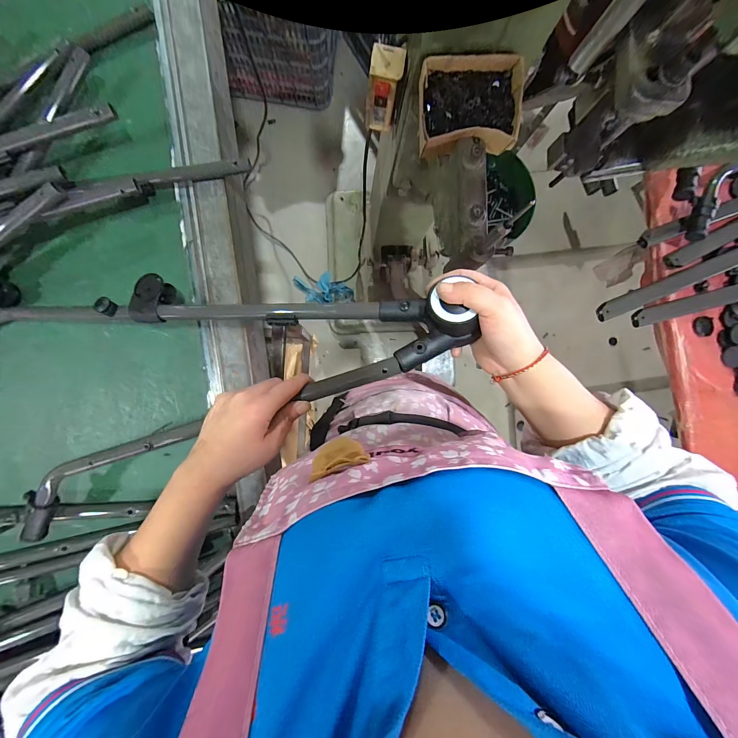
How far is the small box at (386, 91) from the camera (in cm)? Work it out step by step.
Opposite edges: (390, 45), (376, 131)
Real size ≈ 14.0 cm
Size in pixels = √((390 - 376)² + (131 - 45)²) = 87 px
Focal length ≈ 320 px
Depth = focal length × real size / size in pixels = 320 × 14.0 / 87 = 51.5 cm
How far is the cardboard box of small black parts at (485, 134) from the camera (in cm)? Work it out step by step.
Opposite edges: (418, 106), (522, 106)
Real size ≈ 14.0 cm
Size in pixels = 522 - 418 = 104 px
Depth = focal length × real size / size in pixels = 320 × 14.0 / 104 = 43.1 cm
